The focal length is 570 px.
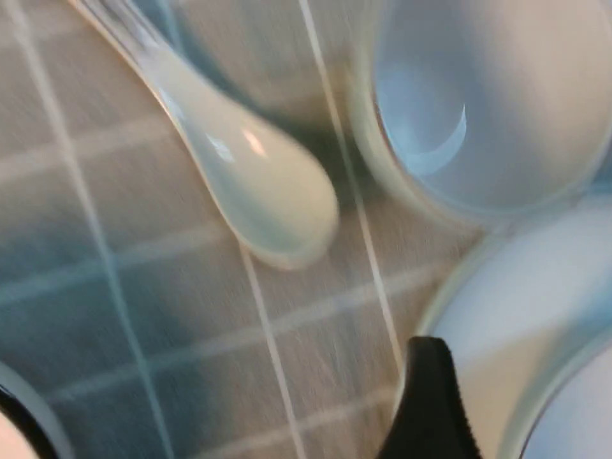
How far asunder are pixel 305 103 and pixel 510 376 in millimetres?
134

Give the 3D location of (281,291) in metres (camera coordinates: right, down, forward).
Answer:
(-0.009, 0.024, 0.220)

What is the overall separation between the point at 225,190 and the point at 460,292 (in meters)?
0.094

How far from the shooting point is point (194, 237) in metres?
0.213

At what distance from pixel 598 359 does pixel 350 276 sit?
0.360 ft

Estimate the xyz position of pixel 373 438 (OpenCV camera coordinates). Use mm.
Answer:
(27, 84, 230)

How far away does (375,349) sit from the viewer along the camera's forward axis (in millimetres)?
227

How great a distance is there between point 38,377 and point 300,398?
0.310 feet

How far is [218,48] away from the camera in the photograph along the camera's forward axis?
0.207m

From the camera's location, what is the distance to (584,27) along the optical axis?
217 mm

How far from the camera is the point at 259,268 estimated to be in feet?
0.714

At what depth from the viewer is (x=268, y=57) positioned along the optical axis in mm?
210

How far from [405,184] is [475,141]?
33 millimetres

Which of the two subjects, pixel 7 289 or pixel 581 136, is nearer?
pixel 7 289

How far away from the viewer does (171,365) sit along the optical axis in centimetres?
21.7

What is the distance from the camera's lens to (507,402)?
226mm

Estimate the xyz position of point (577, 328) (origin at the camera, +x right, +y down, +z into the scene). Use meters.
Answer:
(0.111, 0.040, 0.228)

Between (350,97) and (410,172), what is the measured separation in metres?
0.036

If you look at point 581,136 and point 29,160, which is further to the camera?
point 581,136

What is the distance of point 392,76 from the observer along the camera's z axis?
21.7 cm
